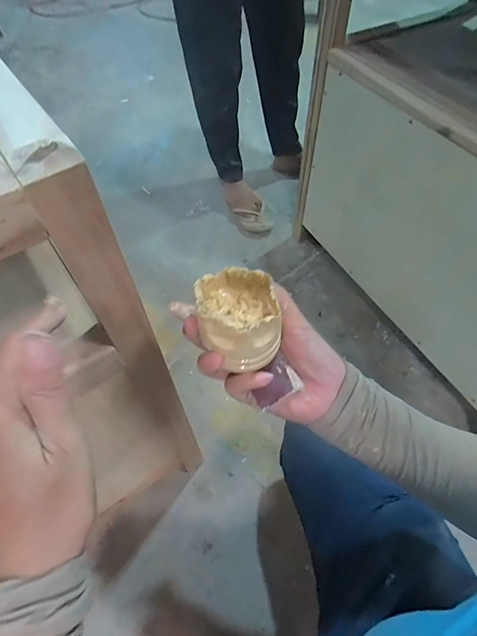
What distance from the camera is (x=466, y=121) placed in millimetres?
594

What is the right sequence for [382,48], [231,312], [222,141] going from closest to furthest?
[231,312], [382,48], [222,141]

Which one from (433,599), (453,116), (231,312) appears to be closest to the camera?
(231,312)

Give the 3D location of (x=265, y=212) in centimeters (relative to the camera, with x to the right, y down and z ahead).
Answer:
(8.8, -35.0, 125.0)

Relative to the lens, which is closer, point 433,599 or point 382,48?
point 433,599

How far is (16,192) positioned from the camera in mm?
217

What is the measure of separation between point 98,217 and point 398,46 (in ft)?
2.662

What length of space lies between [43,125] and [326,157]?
2.594 feet

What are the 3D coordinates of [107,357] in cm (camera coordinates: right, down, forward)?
(-12.8, 3.9, 37.0)

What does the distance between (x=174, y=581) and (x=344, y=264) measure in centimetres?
82.7

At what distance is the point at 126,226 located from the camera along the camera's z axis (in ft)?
3.997

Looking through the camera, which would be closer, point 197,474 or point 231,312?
point 231,312

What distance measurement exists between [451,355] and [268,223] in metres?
0.689

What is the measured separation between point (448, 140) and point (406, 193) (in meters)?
0.179

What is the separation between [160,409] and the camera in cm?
51.2

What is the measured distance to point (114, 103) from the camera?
1.667 metres

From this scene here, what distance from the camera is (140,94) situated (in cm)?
162.1

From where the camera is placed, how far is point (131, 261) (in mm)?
1138

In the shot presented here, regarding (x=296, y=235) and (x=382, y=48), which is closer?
(x=382, y=48)

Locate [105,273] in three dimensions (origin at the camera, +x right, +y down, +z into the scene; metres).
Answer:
(-0.105, -0.035, 0.297)

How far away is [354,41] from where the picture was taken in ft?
2.519

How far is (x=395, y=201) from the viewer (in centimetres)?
81.6

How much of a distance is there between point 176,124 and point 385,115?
110.0cm
